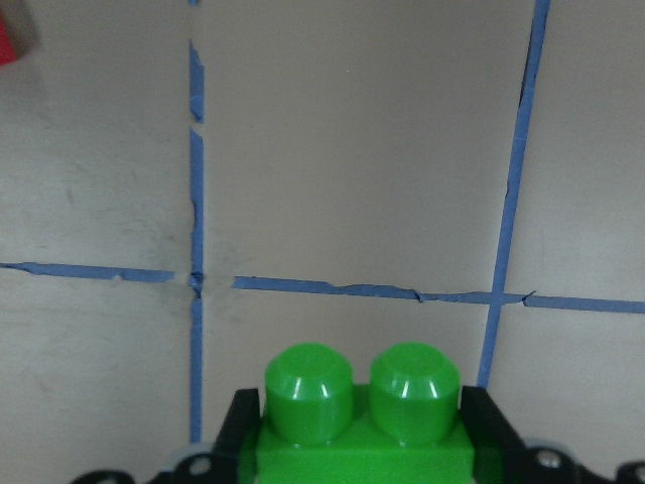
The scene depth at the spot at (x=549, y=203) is 359 millimeters.
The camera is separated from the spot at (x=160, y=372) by 384 millimeters.
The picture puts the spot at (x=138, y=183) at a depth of 346 millimeters.
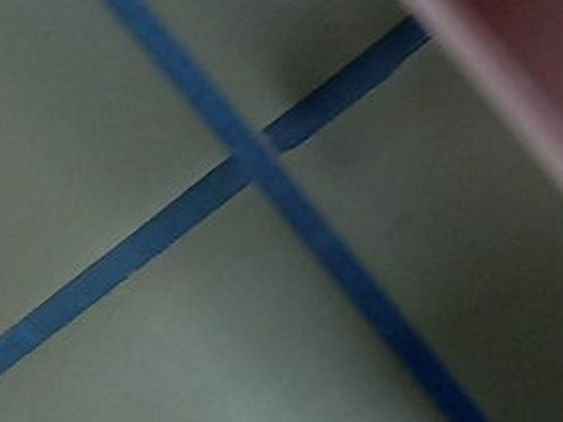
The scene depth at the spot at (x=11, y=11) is 297 millimeters.
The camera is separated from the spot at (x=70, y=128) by 300 millimeters.
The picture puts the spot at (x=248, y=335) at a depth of 301 millimeters.
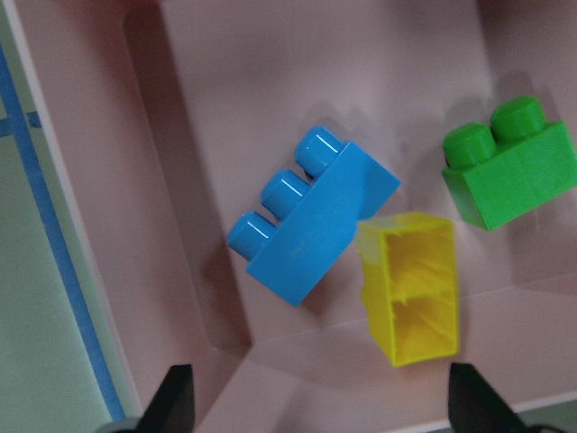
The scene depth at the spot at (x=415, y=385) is 213 millimeters.
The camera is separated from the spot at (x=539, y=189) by 238 millimeters.
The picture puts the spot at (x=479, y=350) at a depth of 228 millimeters.
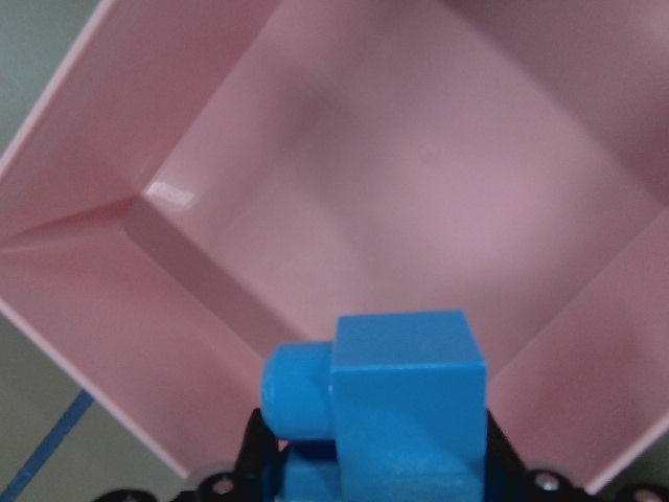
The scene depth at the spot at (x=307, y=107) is 264 millimeters.
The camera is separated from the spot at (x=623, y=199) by 252 millimeters.
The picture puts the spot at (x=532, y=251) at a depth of 261 millimeters.
